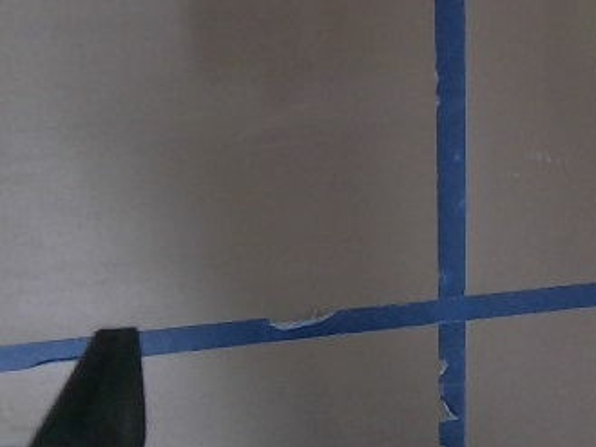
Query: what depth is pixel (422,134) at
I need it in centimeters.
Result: 27.3
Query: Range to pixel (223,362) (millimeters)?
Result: 301
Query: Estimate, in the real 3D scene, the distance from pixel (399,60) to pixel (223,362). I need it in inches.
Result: 4.8
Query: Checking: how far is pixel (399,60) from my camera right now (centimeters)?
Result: 26.2
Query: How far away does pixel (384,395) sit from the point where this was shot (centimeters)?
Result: 31.2
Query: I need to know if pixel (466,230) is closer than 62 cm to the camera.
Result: Yes
